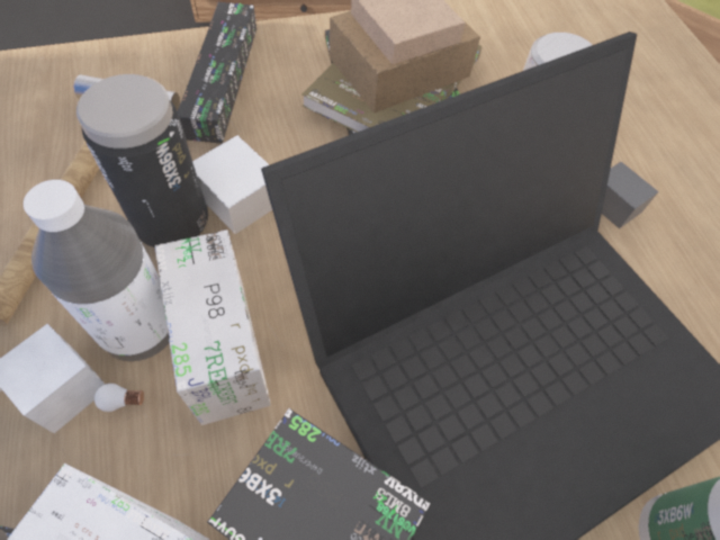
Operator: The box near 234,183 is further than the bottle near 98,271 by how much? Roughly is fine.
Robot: About 16 cm.
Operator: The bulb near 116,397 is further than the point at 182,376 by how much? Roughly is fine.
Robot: About 6 cm.
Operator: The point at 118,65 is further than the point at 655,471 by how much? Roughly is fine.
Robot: About 22 cm.
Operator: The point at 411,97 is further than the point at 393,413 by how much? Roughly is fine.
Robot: About 16 cm.
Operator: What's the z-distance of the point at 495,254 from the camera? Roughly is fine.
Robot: About 49 cm.
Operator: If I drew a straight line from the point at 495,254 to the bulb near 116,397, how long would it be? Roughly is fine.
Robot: About 34 cm.
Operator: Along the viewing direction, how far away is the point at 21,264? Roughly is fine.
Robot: About 48 cm.
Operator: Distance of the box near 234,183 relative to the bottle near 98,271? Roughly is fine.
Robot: About 18 cm.
